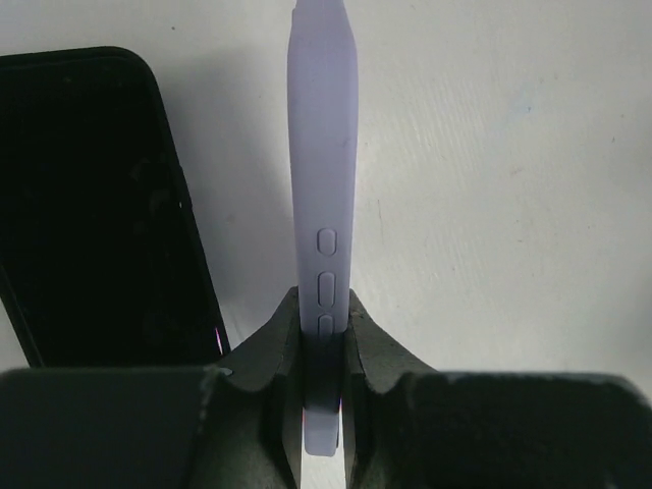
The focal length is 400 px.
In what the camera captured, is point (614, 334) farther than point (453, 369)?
Yes

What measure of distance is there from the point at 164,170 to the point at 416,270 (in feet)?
0.46

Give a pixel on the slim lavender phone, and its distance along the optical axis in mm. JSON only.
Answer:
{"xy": [324, 153], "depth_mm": 72}

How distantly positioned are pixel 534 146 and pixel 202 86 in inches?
7.76

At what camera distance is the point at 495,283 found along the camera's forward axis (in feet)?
0.82

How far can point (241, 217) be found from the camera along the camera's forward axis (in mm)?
186

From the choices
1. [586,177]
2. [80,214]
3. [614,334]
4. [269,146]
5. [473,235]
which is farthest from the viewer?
[614,334]

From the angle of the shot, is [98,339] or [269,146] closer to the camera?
[98,339]

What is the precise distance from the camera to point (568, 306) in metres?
0.28

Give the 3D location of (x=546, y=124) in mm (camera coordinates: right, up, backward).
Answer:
(136, 79, -247)

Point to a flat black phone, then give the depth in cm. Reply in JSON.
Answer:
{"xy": [97, 204], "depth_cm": 15.5}

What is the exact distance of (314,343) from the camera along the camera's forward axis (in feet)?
0.34

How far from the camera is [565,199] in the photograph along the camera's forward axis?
26.3 cm

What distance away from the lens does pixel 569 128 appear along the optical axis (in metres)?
0.26

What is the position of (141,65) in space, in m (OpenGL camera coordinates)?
(-0.073, 0.072, -0.153)

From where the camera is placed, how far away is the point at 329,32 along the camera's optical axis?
6.6cm

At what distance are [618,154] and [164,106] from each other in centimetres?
29.2

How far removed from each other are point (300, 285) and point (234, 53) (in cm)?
12.9

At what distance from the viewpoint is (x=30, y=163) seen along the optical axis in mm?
145
